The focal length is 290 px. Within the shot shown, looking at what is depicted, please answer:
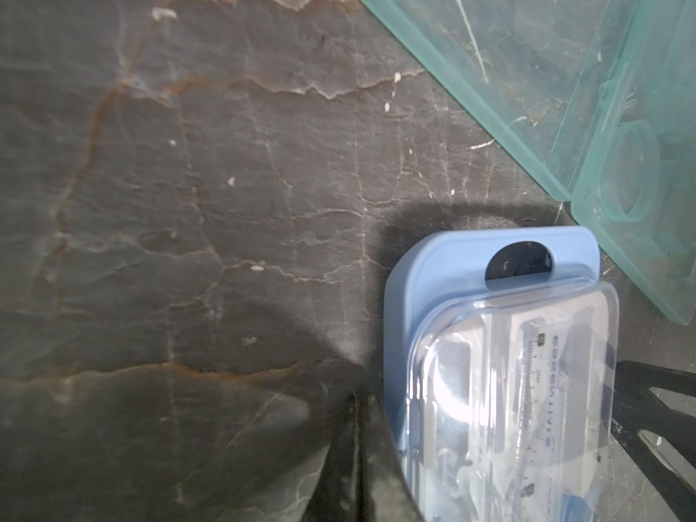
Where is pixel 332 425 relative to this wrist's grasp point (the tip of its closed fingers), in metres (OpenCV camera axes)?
(-0.009, 0.002, -0.002)

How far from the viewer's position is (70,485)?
70 millimetres

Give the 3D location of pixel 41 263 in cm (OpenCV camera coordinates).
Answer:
(-6.3, 0.0, 6.3)

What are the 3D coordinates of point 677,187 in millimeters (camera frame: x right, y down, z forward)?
(207, -43, 171)

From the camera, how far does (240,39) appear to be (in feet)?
0.234

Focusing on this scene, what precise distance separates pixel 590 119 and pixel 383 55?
0.111 m

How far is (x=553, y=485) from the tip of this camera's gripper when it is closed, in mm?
84

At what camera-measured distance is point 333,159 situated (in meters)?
0.084

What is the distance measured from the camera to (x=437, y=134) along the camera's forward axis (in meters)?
0.097

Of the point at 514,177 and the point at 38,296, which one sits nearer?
the point at 38,296

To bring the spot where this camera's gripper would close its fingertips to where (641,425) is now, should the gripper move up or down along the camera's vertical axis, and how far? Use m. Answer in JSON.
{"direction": "down", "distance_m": 0.021}

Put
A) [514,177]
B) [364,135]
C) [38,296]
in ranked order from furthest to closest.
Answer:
[514,177] > [364,135] > [38,296]

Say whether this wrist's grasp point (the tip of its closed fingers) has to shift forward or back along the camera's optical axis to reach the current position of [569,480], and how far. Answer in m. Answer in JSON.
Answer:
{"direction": "forward", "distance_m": 0.019}

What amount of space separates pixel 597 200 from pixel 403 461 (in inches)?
5.71

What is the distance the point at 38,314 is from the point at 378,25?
0.107 meters

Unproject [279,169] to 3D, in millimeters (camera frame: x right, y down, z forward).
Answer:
(-18, -23, 79)

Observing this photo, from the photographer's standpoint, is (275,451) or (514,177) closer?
(275,451)

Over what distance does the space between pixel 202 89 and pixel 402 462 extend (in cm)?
10.6

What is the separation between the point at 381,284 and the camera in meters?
0.095

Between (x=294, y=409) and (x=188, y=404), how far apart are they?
2.8 cm

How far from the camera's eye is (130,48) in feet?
0.209

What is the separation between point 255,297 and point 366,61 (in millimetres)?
71

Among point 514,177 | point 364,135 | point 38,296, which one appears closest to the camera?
point 38,296

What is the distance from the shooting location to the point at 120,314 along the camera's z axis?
7.0 cm

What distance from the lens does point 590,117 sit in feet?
0.422

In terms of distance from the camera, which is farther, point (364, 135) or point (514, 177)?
point (514, 177)

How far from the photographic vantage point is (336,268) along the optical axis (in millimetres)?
89
